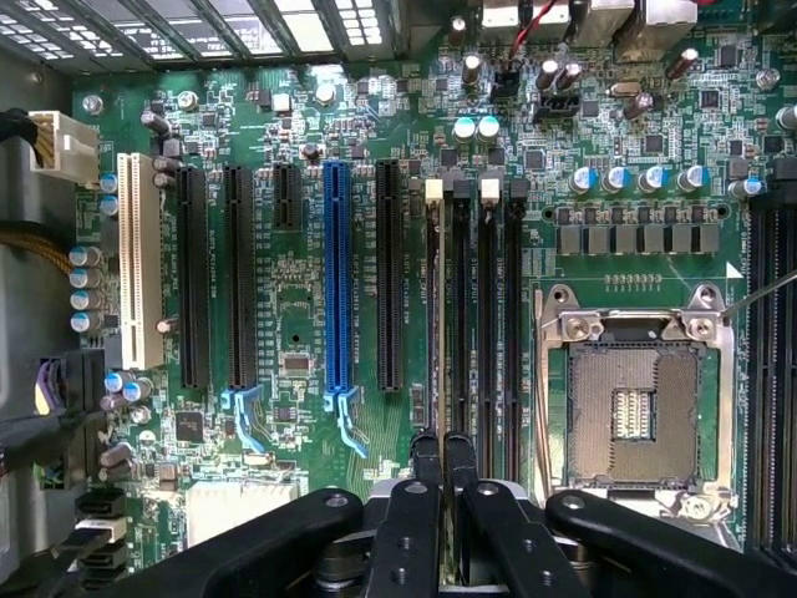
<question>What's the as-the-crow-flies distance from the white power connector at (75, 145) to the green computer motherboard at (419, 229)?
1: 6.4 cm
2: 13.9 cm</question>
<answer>2: 13.9 cm</answer>
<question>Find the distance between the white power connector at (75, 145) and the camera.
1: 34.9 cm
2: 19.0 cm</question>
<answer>2: 19.0 cm</answer>
